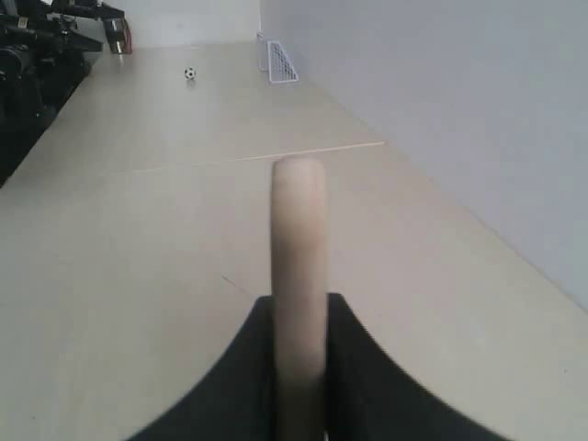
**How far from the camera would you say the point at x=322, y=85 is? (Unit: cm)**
124.5

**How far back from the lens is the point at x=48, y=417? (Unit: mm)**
379

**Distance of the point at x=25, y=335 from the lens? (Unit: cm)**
46.3

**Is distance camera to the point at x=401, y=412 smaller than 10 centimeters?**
Yes

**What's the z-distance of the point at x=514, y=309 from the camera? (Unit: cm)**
47.6

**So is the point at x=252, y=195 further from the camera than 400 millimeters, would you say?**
Yes

